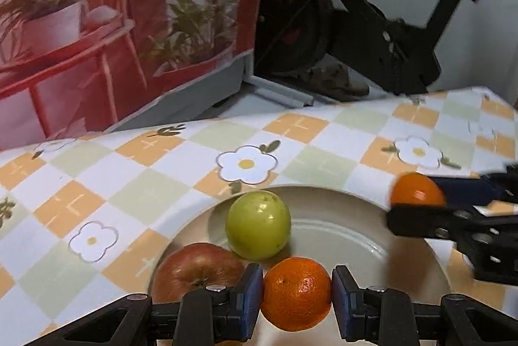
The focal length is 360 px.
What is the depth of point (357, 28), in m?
1.11
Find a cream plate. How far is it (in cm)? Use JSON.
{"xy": [351, 243], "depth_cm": 26.4}
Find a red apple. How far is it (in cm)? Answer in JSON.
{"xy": [195, 272], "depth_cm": 17.7}
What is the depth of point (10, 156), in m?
0.32
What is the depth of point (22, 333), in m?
0.18
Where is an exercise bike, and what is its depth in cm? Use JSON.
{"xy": [374, 22], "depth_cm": 98.1}
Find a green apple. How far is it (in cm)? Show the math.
Pixel: (258, 225)
Endpoints: (224, 223), (291, 231)
Span in pixels = √((291 - 224)² + (231 - 223)²) = 67 px
Real span ≈ 4.4 cm
Distance = focal length × real span / span in pixels = 360 × 4.4 / 67 = 23.6 cm
